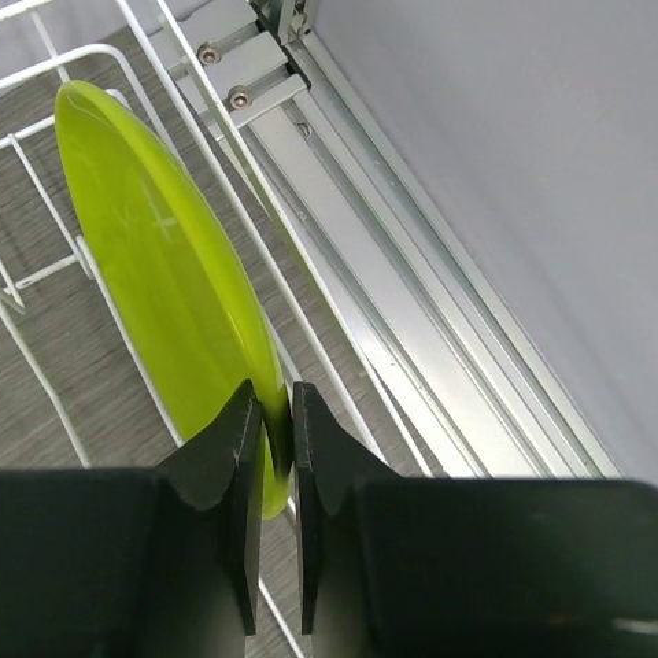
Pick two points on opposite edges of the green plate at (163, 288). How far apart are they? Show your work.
Physical size ≈ 13.0 cm
Opposite edges: (85, 80), (281, 510)
Size in pixels = √((281 − 85)² + (510 − 80)²) = 473 px
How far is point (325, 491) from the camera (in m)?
0.072
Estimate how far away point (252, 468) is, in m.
0.096
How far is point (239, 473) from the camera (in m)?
0.081
